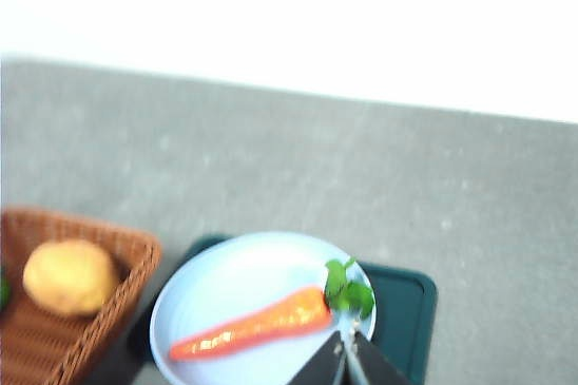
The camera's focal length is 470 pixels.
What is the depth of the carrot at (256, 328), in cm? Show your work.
True size: about 13.6 cm
Edge pixels: (174, 360), (325, 303)
Apparent size = sqrt((325 - 174)^2 + (360 - 303)^2) = 161 px
Distance = focal length * true size / apparent size = 470 * 13.6 / 161 = 39.7 cm
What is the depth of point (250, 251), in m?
0.489
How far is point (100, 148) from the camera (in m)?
0.663
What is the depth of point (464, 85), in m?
0.719
